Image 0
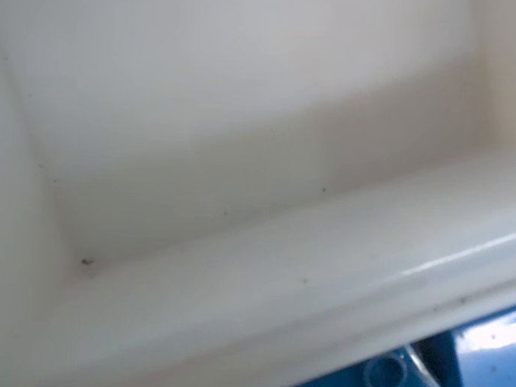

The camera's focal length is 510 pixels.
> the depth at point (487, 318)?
about 3.5 inches
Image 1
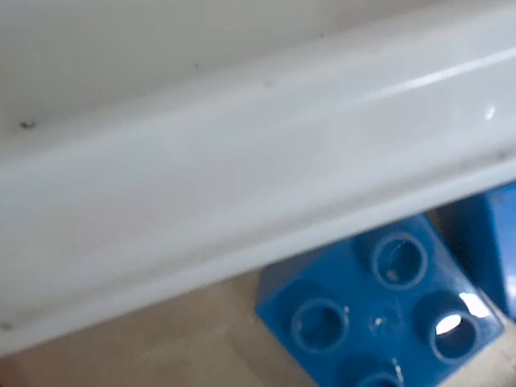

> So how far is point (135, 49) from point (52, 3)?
about 0.6 inches
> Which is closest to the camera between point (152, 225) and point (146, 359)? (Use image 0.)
point (146, 359)
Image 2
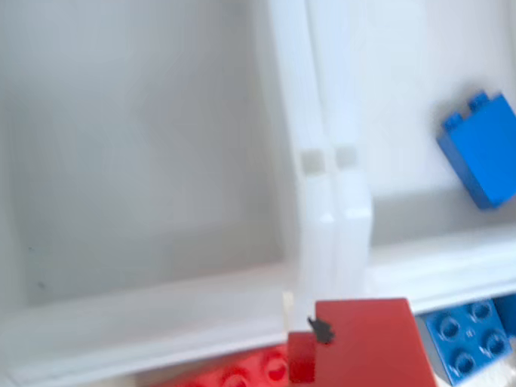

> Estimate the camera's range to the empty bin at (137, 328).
about 6.9 inches
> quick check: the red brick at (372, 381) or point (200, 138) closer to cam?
the red brick at (372, 381)
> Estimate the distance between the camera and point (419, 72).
about 8.8 inches
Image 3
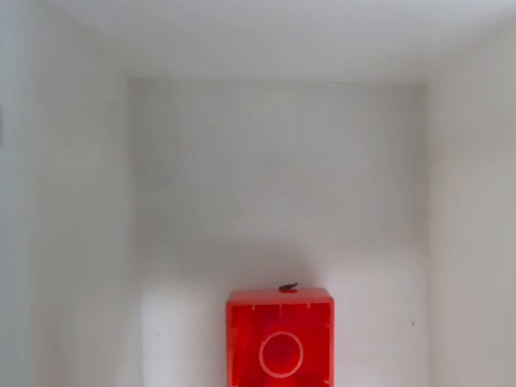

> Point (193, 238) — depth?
about 7.0 inches
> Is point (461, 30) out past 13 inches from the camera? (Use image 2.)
no
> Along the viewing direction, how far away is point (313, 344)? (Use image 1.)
about 3.3 inches
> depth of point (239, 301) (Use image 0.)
about 3.1 inches
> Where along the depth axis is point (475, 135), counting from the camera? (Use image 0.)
about 4.4 inches
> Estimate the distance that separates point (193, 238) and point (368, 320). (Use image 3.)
about 2.6 inches
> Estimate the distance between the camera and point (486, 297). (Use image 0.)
about 3.3 inches
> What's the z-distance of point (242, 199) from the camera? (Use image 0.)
about 4.6 inches
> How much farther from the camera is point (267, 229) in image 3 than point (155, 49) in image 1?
3.2 inches
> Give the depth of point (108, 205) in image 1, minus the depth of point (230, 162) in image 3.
-4.7 inches
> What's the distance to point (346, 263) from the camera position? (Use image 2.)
about 6.1 inches
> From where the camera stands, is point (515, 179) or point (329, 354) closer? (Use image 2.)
point (329, 354)
